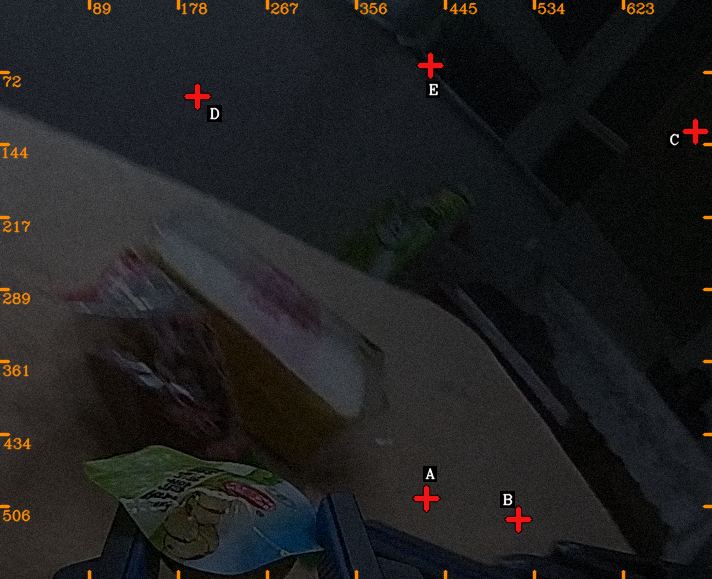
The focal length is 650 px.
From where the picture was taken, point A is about 12.0 inches away.
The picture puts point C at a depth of 52.2 inches.
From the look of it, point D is 31.2 inches from the camera.
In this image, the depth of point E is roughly 37.5 inches.
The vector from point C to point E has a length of 30.4 inches.
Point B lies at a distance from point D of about 25.6 inches.
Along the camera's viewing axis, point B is 14.5 inches out.
